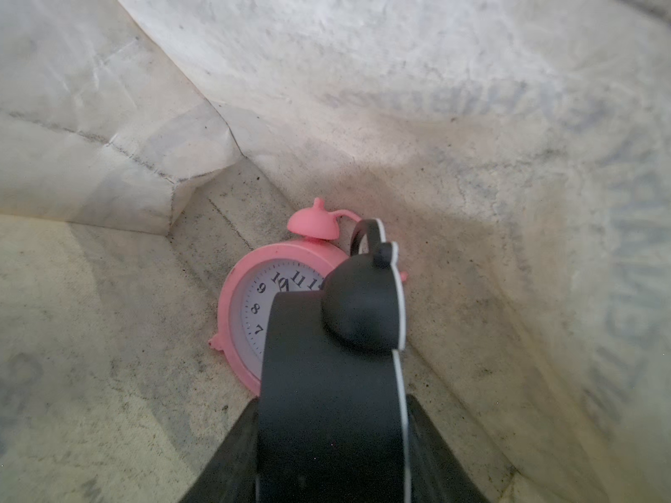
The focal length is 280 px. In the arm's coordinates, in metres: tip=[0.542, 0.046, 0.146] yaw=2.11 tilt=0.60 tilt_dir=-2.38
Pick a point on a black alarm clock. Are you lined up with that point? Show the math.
Black alarm clock: at (329, 370)
Where the gripper would land if lowered straight down: (332, 410)
Offset right in the picture ≈ 0.002 m
Offset up in the picture ≈ 0.016 m
Picture right, in the arm's axes = (cos(yaw), sin(yaw)) = (cos(2.11), sin(2.11)) = (-0.513, 0.858)
Picture up, in the arm's axes = (-sin(yaw), cos(yaw)) = (-0.858, -0.513)
Move = offset right × picture right + offset up × picture up = 0.002 × (-0.513, 0.858) + 0.016 × (-0.858, -0.513) = (-0.015, -0.006) m
Goal = tip + move = (0.542, 0.046) + (-0.015, -0.006) = (0.527, 0.040) m
Length of the move = √((-0.015)² + (-0.006)²) = 0.016 m
Lined up (within 0.02 m)? 0.016 < 0.02, so yes
